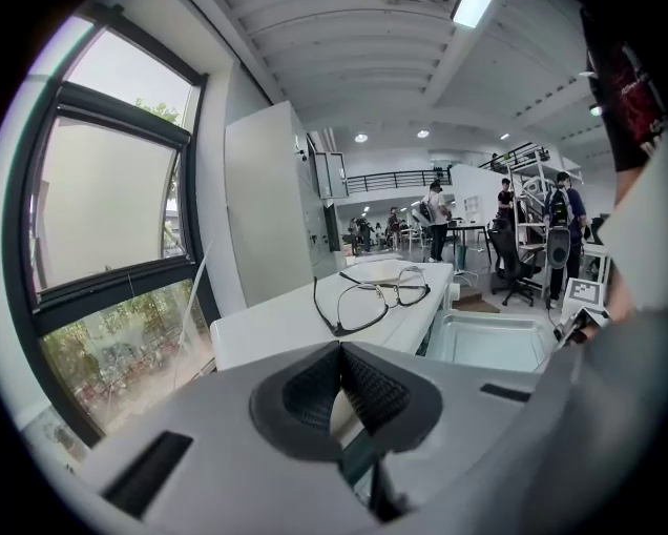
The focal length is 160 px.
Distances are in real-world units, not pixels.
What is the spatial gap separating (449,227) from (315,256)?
120.52 inches

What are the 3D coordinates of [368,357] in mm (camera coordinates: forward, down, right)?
(77, 48, 18)

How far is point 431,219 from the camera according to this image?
2696 millimetres

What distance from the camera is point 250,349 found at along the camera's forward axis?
139 millimetres

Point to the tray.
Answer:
[492, 341]

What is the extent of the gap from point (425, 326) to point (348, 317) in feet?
0.27

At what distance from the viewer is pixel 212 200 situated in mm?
721

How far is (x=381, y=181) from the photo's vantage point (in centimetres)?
530.0

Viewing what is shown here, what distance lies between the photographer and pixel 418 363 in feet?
0.21

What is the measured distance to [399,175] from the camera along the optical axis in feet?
16.90

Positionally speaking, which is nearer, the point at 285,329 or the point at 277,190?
the point at 285,329

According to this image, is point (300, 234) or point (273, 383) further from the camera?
point (300, 234)

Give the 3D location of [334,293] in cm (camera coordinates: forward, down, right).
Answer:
(24.1, 4.0, 0.1)

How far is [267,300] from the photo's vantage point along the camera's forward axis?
2.606 ft

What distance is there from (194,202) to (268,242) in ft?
1.89

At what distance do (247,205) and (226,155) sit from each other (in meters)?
0.35

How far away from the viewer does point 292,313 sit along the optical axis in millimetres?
206

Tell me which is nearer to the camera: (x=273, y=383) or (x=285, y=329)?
(x=273, y=383)
